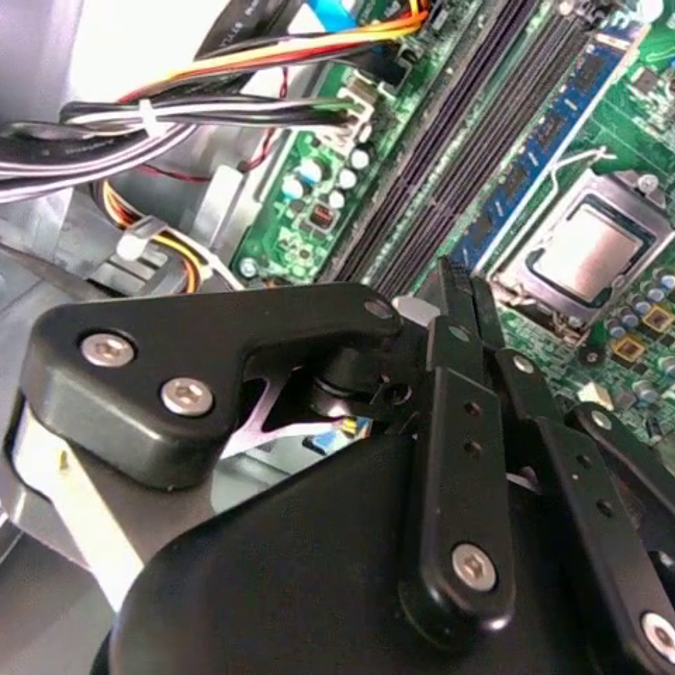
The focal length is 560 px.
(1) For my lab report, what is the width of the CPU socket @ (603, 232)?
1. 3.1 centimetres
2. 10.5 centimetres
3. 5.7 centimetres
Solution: 3.
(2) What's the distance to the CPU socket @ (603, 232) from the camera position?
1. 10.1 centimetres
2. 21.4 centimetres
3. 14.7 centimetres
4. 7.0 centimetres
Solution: 2.
